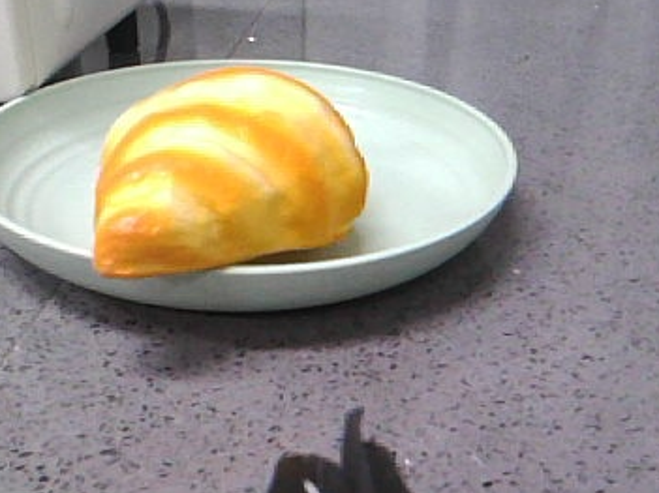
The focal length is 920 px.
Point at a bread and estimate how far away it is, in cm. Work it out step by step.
Pixel: (235, 165)
Opposite edges: (97, 191), (353, 140)
Size in the image = sqrt((353 - 97)^2 + (191 - 140)^2) = 261 px
True size: about 7.6 cm
Distance from the camera = focal length * true size / size in the image = 920 * 7.6 / 261 = 26.8 cm
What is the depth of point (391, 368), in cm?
26.2
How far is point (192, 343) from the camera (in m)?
0.270
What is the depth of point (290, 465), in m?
0.110
